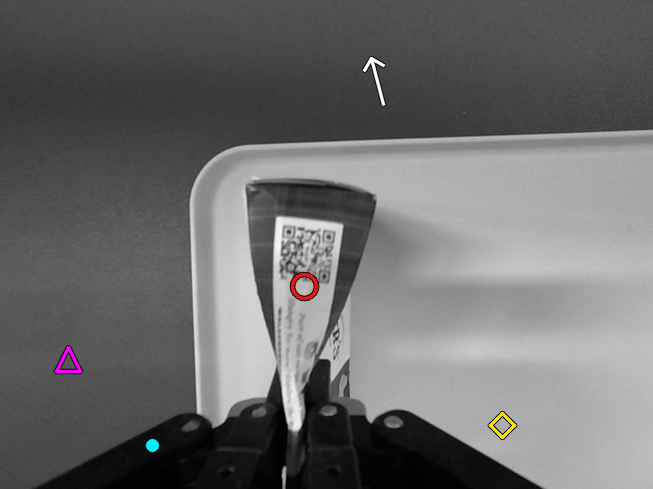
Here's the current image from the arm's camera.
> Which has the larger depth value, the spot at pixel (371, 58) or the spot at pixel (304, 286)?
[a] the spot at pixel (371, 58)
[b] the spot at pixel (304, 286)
[a] the spot at pixel (371, 58)
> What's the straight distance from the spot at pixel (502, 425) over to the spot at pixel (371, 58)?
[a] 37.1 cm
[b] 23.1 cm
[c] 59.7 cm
[b] 23.1 cm
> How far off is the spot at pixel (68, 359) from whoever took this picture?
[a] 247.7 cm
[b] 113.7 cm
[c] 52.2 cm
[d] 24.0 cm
[d] 24.0 cm
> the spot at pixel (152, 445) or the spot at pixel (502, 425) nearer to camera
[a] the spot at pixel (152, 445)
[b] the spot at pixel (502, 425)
[a] the spot at pixel (152, 445)
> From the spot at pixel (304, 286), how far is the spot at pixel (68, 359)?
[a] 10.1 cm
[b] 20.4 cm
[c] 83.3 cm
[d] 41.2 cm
[b] 20.4 cm
